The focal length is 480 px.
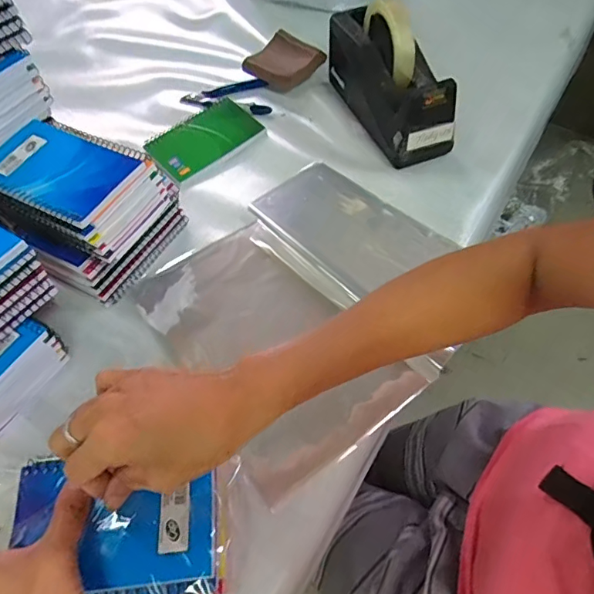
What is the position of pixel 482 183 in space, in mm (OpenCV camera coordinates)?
(216, -131, 556)

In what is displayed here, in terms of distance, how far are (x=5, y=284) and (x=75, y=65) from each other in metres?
0.496

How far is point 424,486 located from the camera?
21.69 inches

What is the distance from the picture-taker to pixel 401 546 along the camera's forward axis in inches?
18.90

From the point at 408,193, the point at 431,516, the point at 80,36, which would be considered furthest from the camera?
the point at 80,36

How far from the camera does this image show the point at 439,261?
0.336 m

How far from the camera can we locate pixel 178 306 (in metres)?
0.475

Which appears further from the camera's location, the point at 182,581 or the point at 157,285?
the point at 157,285

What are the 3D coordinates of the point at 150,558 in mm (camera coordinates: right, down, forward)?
(-90, 162, 301)

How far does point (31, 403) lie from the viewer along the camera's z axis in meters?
0.422

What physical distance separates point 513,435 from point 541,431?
0.031 metres

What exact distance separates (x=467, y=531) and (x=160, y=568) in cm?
28.3

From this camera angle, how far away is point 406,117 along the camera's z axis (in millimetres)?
523

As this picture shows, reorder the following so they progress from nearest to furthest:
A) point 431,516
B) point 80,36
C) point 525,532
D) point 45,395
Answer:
point 525,532, point 45,395, point 431,516, point 80,36

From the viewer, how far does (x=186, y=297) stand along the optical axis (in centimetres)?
48.4

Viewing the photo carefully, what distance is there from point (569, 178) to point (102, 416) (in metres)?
1.596

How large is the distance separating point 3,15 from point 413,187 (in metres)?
0.416

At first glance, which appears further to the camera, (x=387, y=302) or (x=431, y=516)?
(x=431, y=516)

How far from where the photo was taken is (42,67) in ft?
2.411

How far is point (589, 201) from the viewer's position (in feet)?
5.240

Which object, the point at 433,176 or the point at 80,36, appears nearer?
the point at 433,176

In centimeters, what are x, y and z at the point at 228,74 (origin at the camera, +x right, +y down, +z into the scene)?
(-9.6, -31.5, 68.8)

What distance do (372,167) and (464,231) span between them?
0.443 ft
